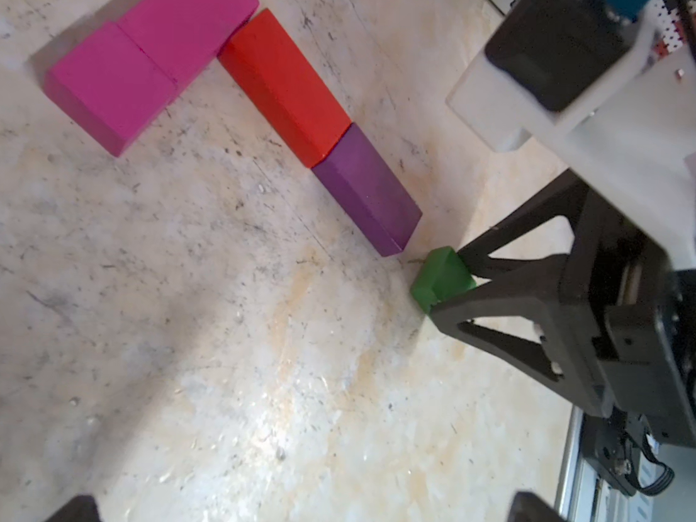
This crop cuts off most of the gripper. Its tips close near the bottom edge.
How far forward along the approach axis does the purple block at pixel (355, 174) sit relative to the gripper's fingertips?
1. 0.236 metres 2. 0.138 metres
2. 0.138 metres
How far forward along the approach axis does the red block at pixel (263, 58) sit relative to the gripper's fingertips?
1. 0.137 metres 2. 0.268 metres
1. 0.137 metres
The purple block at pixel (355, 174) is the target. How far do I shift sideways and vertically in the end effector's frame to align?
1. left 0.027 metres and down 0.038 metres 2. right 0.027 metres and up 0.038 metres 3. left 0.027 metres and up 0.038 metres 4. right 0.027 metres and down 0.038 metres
2. right 0.027 metres and up 0.038 metres
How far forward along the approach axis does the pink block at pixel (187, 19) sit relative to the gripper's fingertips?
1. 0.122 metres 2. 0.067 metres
1. 0.122 metres
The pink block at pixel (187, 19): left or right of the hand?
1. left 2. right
1. left
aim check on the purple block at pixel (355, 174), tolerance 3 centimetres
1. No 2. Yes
1. No
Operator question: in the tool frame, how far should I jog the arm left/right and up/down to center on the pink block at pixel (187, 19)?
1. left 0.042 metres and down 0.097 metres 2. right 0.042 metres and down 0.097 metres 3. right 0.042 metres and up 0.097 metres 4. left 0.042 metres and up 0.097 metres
4. left 0.042 metres and up 0.097 metres
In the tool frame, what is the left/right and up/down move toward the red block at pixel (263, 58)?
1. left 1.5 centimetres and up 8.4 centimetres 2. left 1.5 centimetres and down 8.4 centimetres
1. left 1.5 centimetres and up 8.4 centimetres
